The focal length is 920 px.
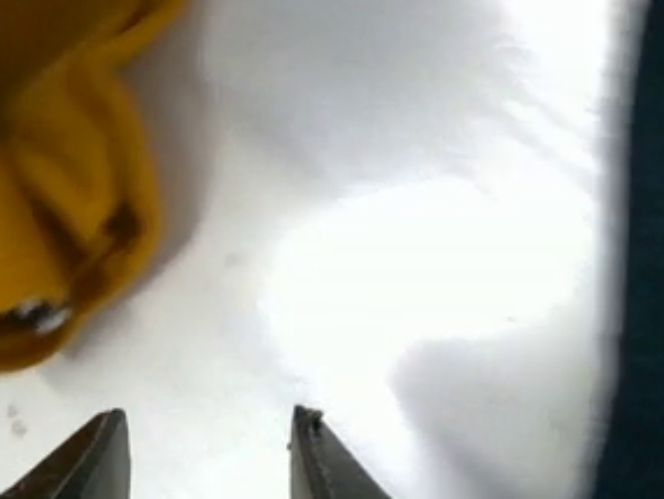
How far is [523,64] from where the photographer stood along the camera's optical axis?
0.605ft

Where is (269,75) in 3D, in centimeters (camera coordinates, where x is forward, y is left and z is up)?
(20.8, 1.5, 3.8)

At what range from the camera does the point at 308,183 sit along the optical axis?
0.204 metres

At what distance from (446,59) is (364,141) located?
0.023 meters

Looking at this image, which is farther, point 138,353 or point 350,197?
point 138,353

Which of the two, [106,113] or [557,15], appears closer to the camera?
[557,15]

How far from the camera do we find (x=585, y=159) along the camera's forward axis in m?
0.179

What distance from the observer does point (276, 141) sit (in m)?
0.208

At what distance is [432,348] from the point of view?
19.3cm

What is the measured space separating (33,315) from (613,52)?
0.142 metres

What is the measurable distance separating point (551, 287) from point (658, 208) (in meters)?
0.025

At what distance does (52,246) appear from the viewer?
21.2 cm

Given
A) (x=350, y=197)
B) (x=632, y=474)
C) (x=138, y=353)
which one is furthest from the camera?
(x=138, y=353)

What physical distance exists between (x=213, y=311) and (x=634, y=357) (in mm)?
94

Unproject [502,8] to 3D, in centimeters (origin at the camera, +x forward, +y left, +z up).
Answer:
(18.6, -3.2, 4.6)

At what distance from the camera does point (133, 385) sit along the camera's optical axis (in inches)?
8.90

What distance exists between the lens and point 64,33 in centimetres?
22.4

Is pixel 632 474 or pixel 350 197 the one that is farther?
pixel 350 197

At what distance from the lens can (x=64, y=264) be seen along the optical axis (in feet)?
0.695

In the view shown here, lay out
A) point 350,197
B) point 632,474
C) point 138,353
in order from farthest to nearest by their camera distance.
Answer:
point 138,353 → point 350,197 → point 632,474

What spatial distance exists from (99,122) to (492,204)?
93 millimetres

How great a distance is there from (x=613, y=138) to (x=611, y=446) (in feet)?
0.188

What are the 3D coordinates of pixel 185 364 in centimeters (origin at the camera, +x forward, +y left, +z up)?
(22.0, 3.6, -2.8)
